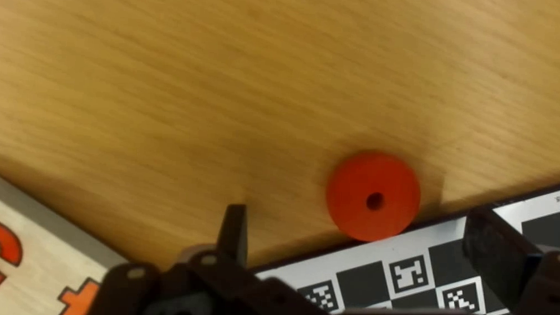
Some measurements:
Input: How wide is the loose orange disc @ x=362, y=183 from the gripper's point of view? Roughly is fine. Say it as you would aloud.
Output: thirty-seven millimetres
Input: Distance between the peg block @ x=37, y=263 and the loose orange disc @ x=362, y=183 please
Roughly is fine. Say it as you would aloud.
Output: one hundred twenty-four millimetres
